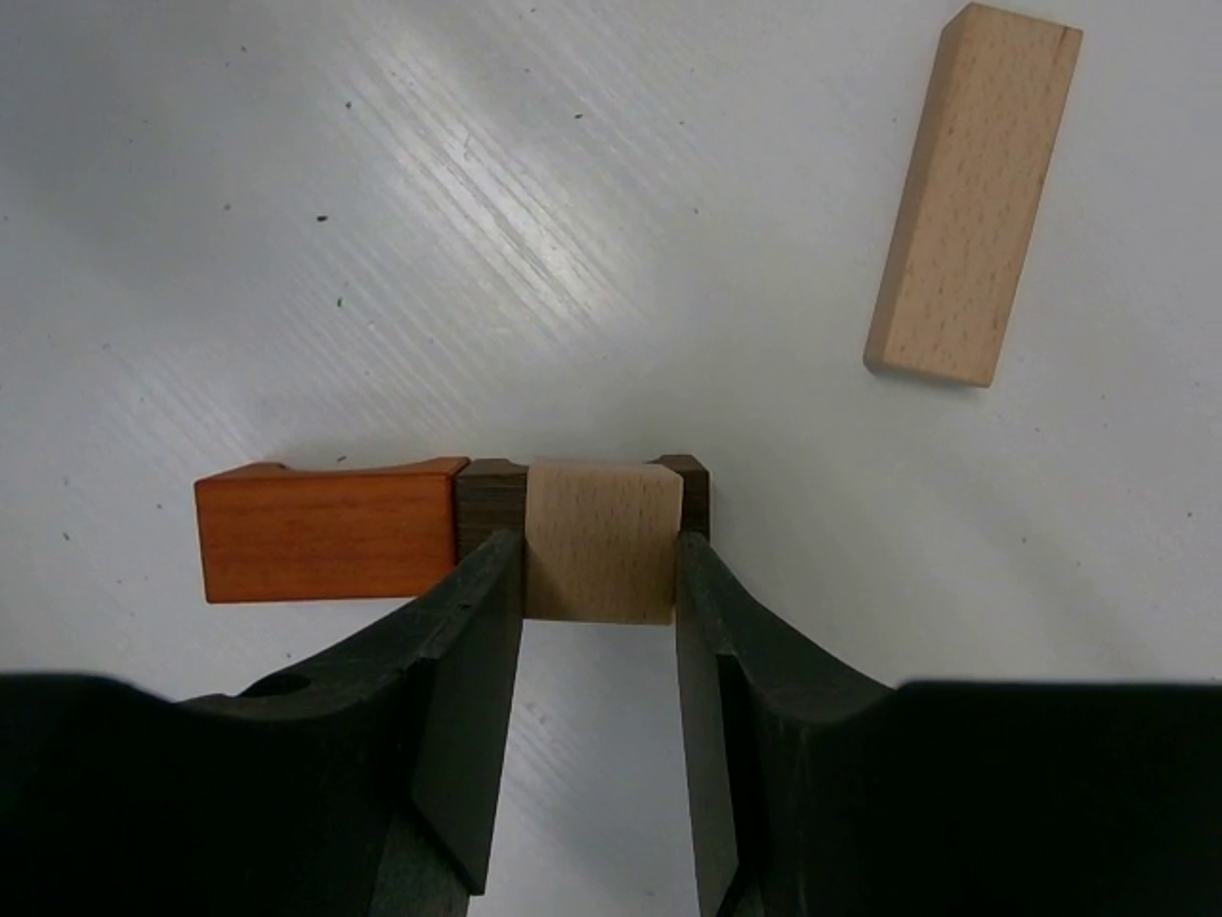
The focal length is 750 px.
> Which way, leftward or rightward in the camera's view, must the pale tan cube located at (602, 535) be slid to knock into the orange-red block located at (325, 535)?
leftward
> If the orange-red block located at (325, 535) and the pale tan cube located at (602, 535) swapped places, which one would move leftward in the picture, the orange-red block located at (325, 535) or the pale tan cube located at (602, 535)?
the pale tan cube
